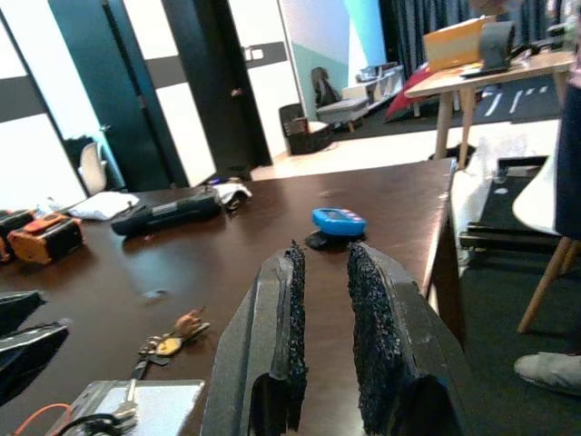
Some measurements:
By my estimate, the white card at (146, 401) is 29 cm from the camera.
From where the picture was taken, the point at (369, 316) is about 9 cm away.
The z-distance from the camera to the keys at (169, 345) is 36 cm.
In the real scene, the white card at (146, 401) and the point at (441, 219) are separated by 37 cm, point to point.
The depth of the point at (441, 219) is 45 cm.
The z-distance from the camera to the point at (71, 422) is 27 cm.
The distance from the camera to the point at (487, 74) is 141 cm.
